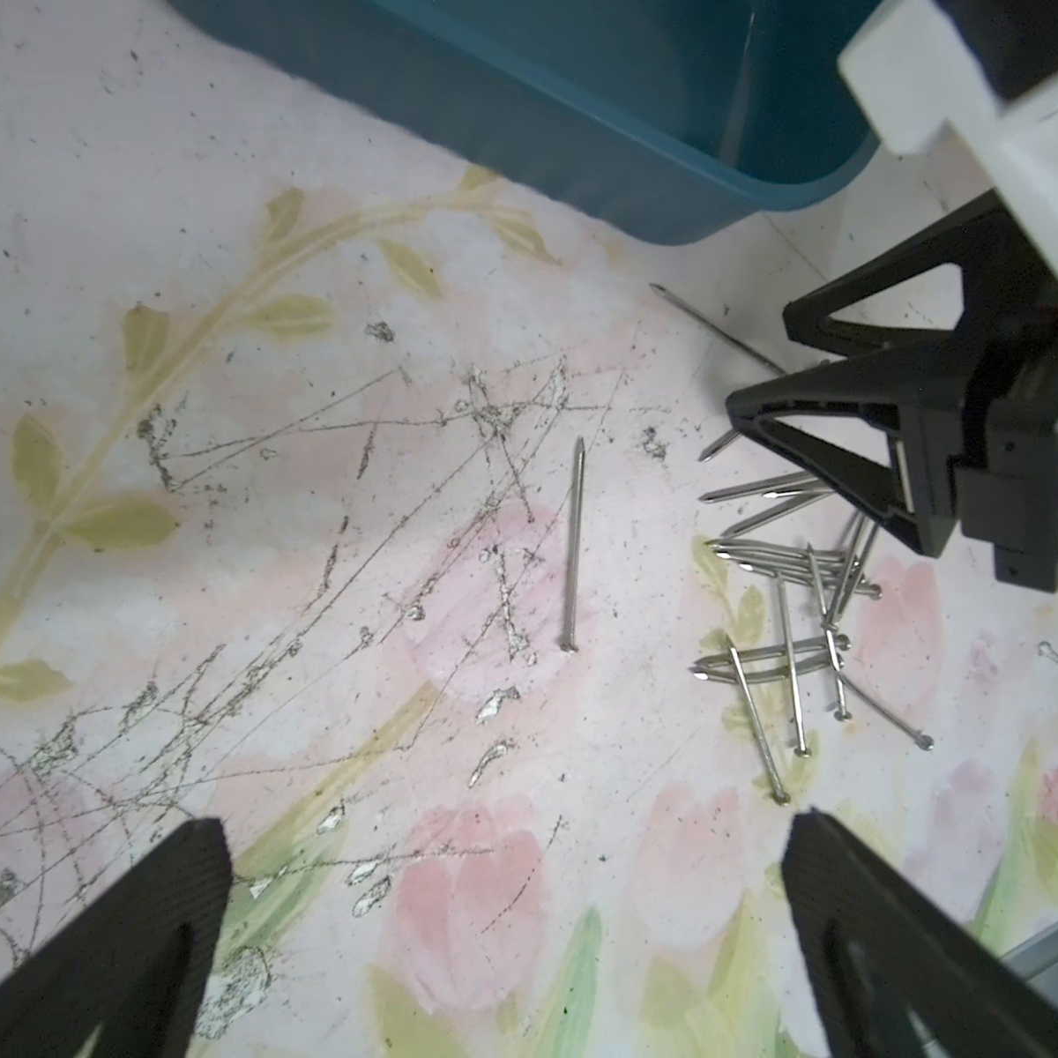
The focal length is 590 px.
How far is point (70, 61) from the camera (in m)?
0.17
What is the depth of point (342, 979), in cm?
20.1
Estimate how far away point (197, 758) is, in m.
0.19
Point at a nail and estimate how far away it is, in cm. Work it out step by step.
Pixel: (778, 791)
Edge pixels: (728, 646), (783, 803)
Span in pixels = sqrt((783 - 728)^2 + (803 - 646)^2) = 166 px
Physical span: about 7.0 cm
Depth = focal length * physical span / span in pixels = 590 * 7.0 / 166 = 24.9 cm
